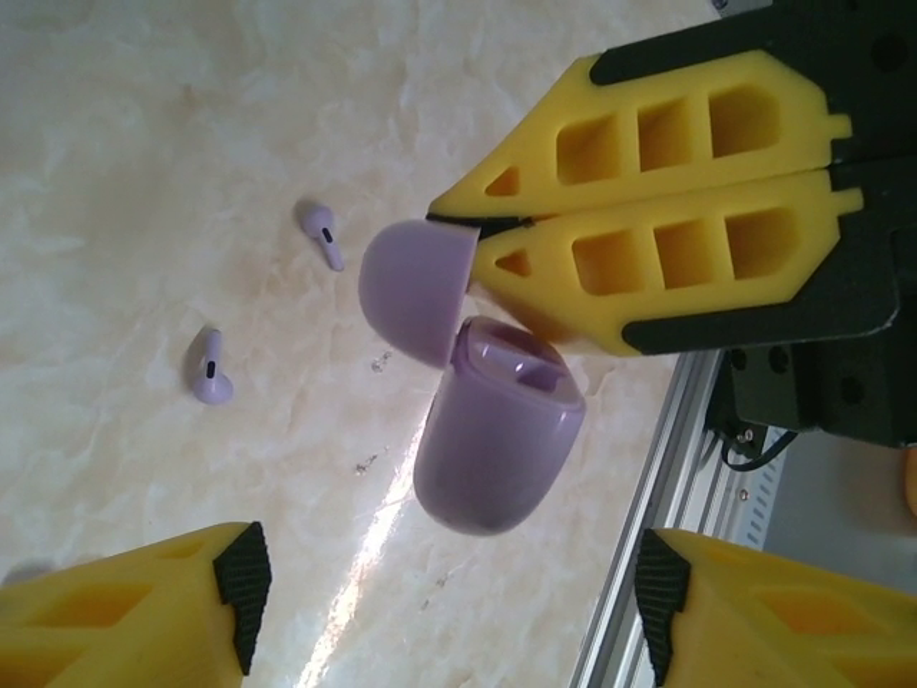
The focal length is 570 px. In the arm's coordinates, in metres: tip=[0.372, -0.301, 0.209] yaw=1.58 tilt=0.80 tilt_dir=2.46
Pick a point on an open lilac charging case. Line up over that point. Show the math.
Open lilac charging case: pixel (495, 430)
Spot straight below the gripper: (221, 469)
Offset right in the picture ~ -0.005 m, ignoring height (the point only appears right of the landing spot because of the viewpoint)
Offset up in the picture ~ 0.021 m
Picture right, in the arm's axes = (cos(yaw), sin(yaw)) = (cos(1.58), sin(1.58)) = (-0.009, 1.000)
Picture up, in the arm's axes = (-sin(yaw), cos(yaw)) = (-1.000, -0.009)
Move = offset right * picture right + offset up * picture up = -0.005 * (-0.009, 1.000) + 0.021 * (-1.000, -0.009) = (-0.021, -0.005) m
Goal = tip + move = (0.372, -0.301) + (-0.021, -0.005) = (0.351, -0.306) m
Distance to move = sqrt((-0.021)**2 + (-0.005)**2) = 0.022 m
Already lined up (within 0.02 m)? 0.022 >= 0.02, so no
